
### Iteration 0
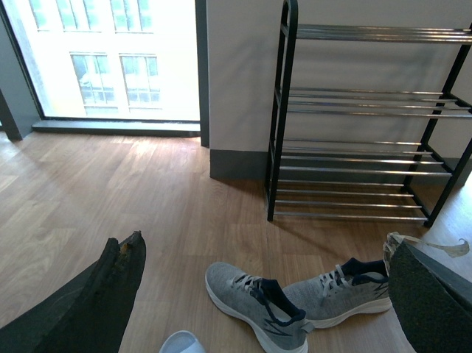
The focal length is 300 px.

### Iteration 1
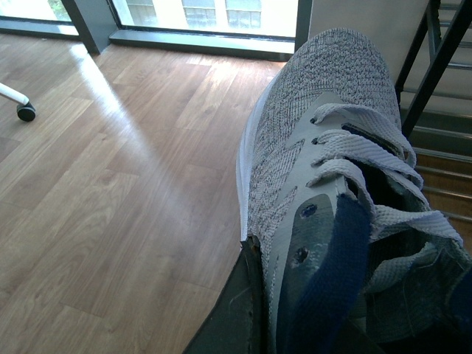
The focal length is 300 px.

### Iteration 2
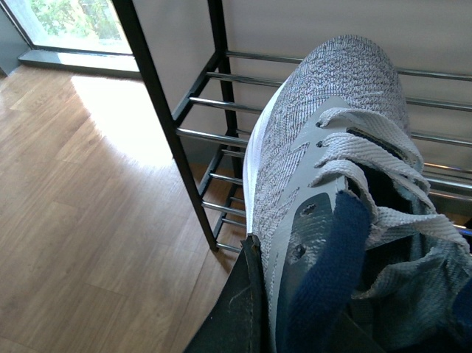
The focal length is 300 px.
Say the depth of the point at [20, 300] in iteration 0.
62.8 centimetres
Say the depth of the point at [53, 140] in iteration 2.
97.2 centimetres
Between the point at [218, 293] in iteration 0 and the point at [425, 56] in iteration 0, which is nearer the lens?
the point at [218, 293] in iteration 0
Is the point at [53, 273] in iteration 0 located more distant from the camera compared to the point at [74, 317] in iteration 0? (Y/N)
Y
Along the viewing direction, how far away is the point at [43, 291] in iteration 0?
64.5 centimetres
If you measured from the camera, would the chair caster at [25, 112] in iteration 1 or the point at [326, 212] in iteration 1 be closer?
the point at [326, 212] in iteration 1
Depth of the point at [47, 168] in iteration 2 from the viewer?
89.0 centimetres
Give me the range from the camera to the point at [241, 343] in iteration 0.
56.8 centimetres
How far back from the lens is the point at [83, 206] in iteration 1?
76.4 centimetres
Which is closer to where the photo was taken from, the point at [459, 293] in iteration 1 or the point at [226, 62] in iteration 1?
the point at [459, 293] in iteration 1
